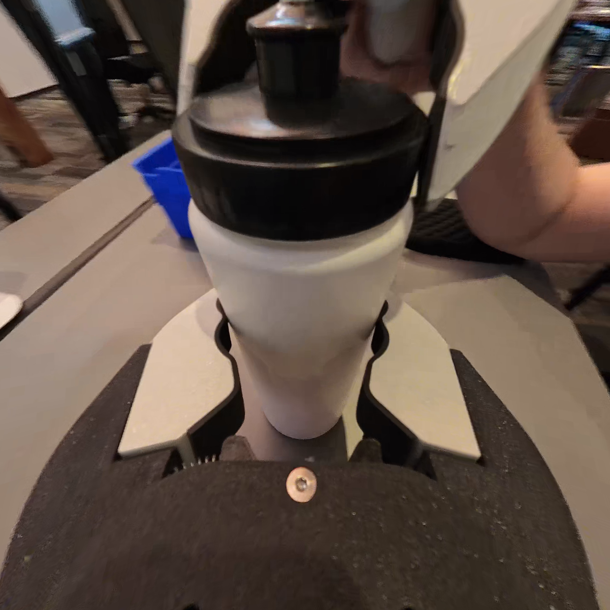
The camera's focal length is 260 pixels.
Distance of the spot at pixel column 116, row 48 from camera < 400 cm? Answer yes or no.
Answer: yes
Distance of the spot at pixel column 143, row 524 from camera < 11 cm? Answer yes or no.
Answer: yes
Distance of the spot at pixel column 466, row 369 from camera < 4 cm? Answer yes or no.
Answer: no
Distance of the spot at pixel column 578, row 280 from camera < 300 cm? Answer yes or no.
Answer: yes
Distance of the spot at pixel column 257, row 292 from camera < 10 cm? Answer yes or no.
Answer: yes
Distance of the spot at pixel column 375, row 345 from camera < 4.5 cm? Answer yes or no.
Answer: no
